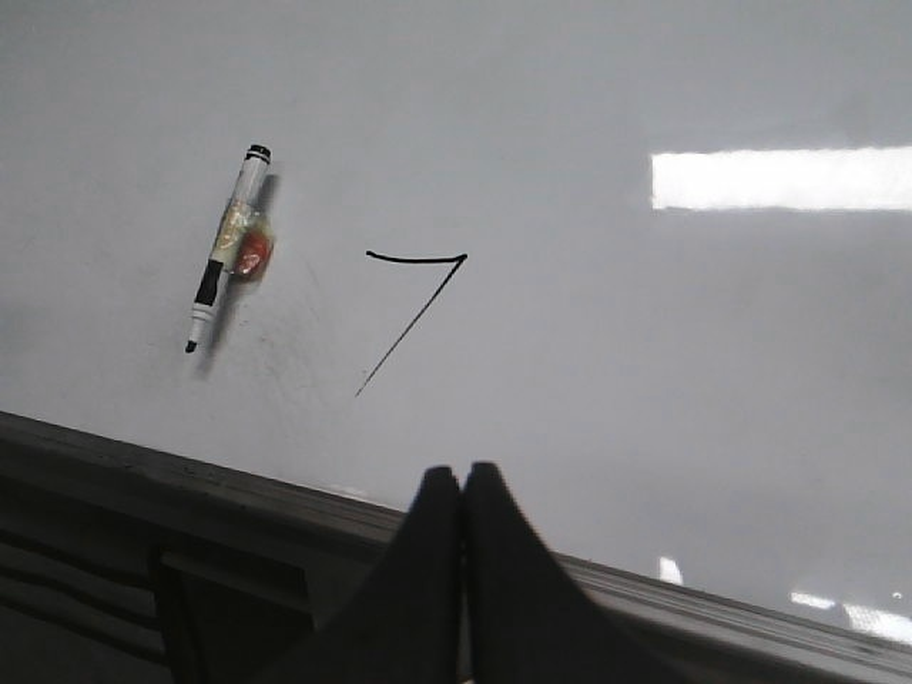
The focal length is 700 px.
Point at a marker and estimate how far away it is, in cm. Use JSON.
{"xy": [251, 177], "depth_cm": 44.2}
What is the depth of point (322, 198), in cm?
44.3
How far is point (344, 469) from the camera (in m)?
0.383
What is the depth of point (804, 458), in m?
0.301
